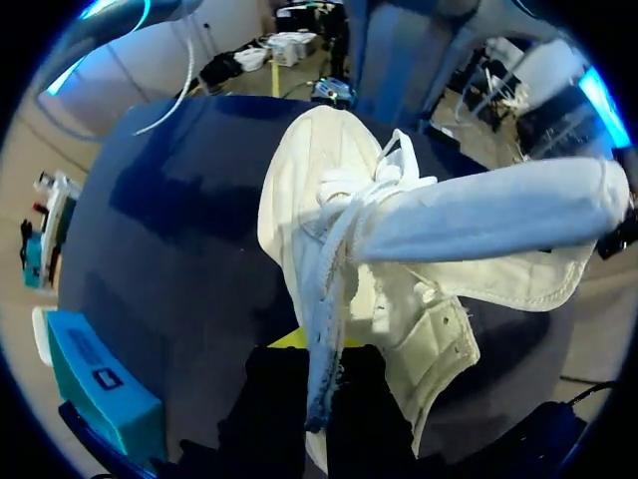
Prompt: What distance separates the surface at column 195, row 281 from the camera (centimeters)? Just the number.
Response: 27.9

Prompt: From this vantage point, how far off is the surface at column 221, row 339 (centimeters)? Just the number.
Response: 26.0

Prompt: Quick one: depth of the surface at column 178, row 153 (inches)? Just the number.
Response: 13.3

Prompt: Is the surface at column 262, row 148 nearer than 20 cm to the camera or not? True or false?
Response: False

